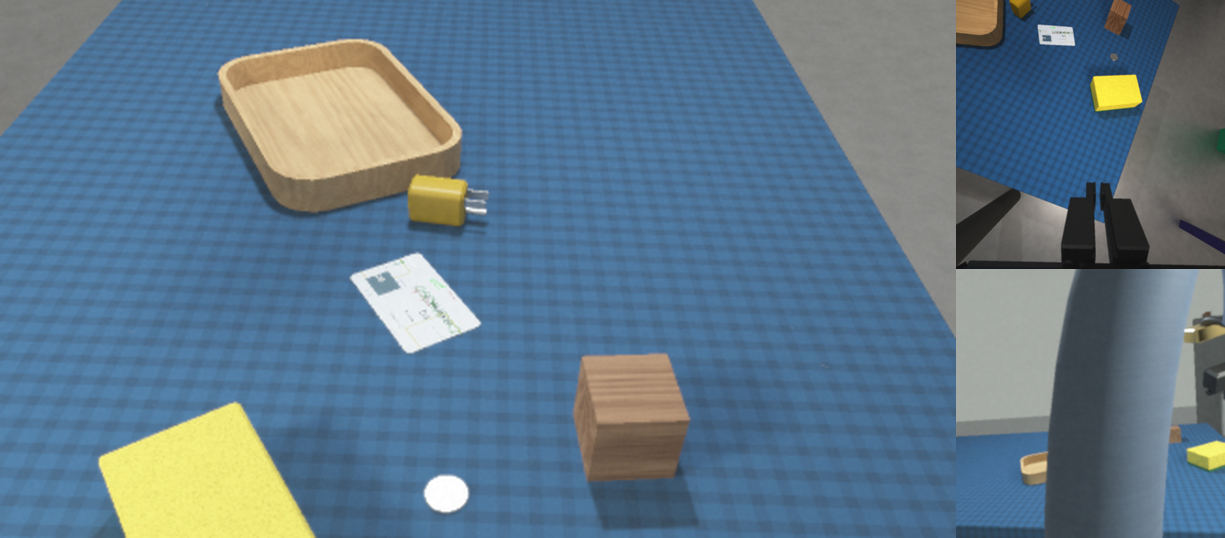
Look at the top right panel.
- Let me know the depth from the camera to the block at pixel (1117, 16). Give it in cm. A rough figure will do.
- Around 34 cm.
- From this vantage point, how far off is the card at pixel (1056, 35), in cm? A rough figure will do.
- Its depth is about 34 cm.
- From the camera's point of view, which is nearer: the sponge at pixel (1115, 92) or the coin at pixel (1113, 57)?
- That's the sponge.
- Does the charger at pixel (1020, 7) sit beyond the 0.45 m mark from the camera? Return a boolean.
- false
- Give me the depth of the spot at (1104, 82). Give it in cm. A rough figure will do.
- Roughly 30 cm from the viewpoint.
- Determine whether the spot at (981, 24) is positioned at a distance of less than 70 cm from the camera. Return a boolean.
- true
